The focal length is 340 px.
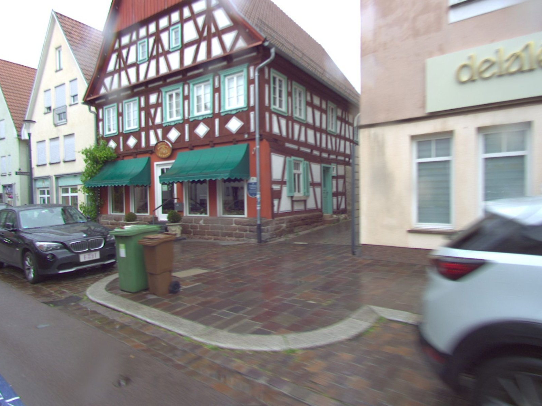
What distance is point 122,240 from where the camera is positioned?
17.5 feet

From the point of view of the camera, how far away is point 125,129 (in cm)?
1401

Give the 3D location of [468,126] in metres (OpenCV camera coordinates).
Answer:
(3.56, -1.34, 6.30)

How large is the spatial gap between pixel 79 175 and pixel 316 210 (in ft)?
41.5

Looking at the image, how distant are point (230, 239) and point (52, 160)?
1438cm

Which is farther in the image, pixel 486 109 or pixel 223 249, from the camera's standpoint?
pixel 223 249

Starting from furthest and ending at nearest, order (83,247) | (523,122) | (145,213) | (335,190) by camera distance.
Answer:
(335,190), (145,213), (83,247), (523,122)

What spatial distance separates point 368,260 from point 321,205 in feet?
18.9

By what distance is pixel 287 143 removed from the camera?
1174 centimetres

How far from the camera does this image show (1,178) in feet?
82.8

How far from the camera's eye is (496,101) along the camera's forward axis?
6.03 metres

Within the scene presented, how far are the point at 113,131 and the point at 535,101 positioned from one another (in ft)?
47.1

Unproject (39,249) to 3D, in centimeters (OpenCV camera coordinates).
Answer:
(-449, 87, 633)

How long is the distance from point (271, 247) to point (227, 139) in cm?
399

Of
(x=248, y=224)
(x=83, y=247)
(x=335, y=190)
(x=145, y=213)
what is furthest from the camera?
(x=335, y=190)

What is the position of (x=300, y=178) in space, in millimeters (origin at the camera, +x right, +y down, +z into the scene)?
(1117, -890, 12802)

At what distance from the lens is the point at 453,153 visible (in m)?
6.62

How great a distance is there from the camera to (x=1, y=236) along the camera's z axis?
718cm

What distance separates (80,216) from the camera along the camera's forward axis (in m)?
8.27

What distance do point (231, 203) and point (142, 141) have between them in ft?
14.9

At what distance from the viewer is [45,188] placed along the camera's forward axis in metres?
19.7

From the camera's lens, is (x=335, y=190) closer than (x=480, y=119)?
No

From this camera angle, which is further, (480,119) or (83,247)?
(83,247)
